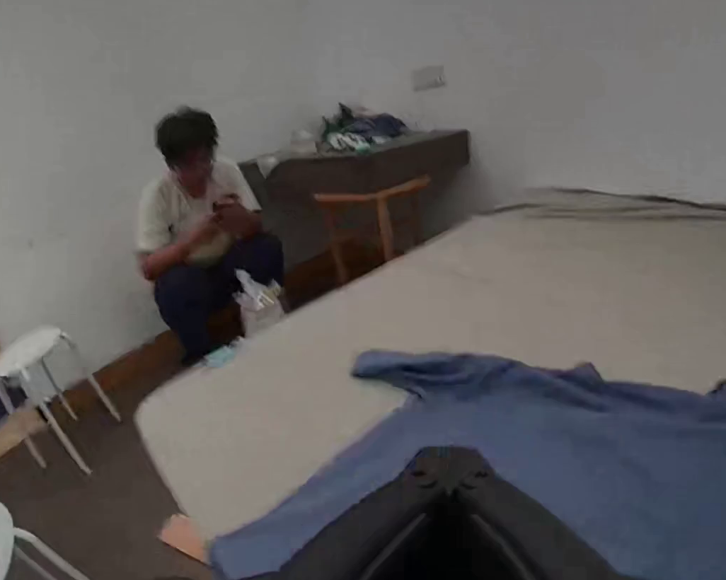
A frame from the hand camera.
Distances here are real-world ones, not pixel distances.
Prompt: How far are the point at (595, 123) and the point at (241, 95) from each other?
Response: 166.1 centimetres

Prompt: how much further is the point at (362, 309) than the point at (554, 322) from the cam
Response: 19.2 centimetres

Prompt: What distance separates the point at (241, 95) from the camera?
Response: 187.7 centimetres

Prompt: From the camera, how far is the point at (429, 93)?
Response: 162.8 centimetres

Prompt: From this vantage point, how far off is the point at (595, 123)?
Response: 117.8 centimetres

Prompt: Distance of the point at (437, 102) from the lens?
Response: 161.9 centimetres

